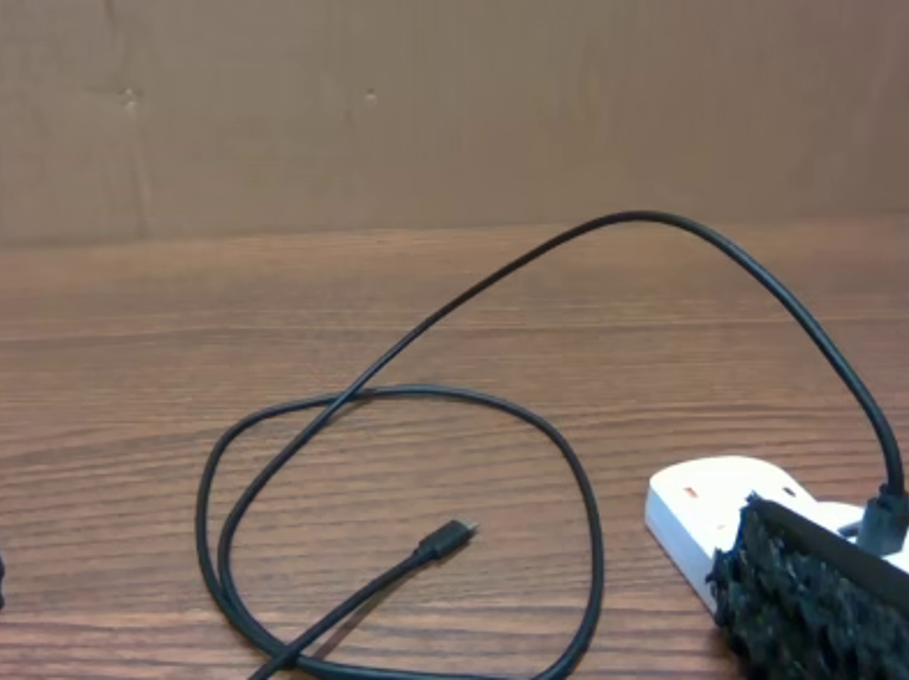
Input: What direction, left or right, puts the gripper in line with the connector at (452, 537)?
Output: Right.
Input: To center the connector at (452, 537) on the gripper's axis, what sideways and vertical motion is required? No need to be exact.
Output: 3 cm to the right and 17 cm down.
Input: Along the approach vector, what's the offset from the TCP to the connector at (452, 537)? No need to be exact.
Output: Approximately 17 cm.
